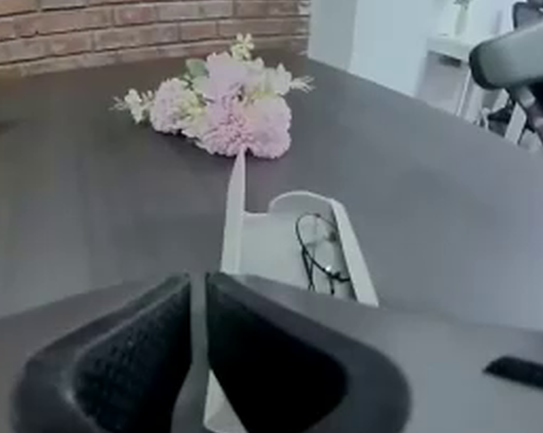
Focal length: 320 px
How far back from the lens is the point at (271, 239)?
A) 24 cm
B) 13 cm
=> A)
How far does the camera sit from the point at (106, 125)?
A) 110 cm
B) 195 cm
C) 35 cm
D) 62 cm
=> C)
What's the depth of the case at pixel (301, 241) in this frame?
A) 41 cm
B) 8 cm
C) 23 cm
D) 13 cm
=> C)
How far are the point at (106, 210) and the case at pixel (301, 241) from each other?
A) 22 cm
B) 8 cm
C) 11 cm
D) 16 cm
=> D)
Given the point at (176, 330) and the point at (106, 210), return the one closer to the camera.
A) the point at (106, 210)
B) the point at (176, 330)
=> B)
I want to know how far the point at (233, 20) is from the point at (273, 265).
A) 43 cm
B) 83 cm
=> B)
